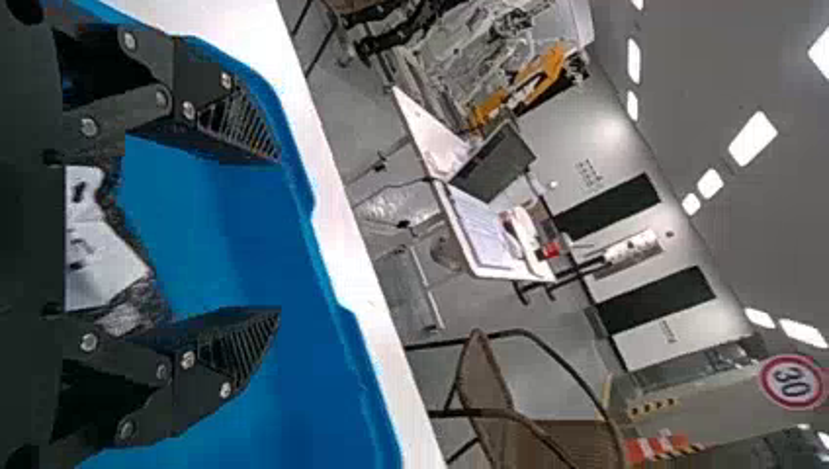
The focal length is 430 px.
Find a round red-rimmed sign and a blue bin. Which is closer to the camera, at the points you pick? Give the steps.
Round red-rimmed sign: at (792, 380), depth: about 366.3 cm
Blue bin: at (218, 217), depth: about 33.2 cm
Depths: 33.2 < 366.3
Closer: blue bin
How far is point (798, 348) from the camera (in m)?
6.388
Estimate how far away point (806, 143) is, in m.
3.568
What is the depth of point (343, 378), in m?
0.283
